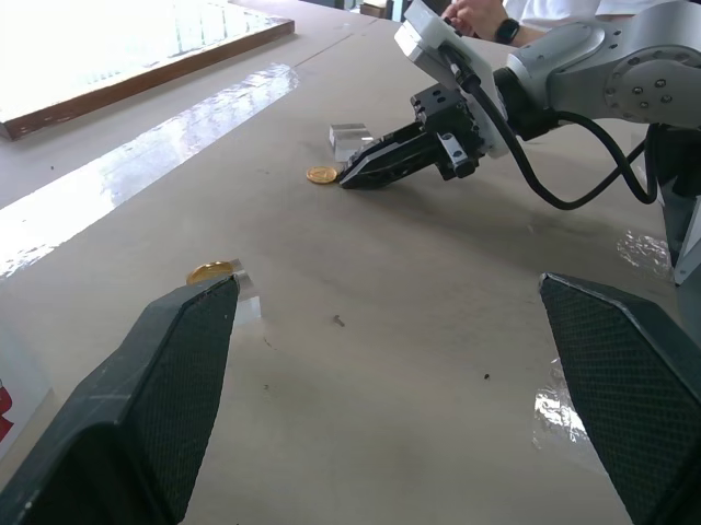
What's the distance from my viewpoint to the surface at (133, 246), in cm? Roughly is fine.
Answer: I'd estimate 26 centimeters.
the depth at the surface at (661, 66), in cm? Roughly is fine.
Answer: 24 centimeters from the camera.
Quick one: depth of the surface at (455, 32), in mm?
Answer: Estimated at 243 millimeters.
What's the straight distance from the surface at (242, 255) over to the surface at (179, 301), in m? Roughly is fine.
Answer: It's about 0.19 meters.
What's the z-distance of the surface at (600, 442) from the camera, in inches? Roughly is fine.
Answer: Estimated at 3 inches.
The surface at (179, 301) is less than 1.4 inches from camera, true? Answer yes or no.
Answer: No
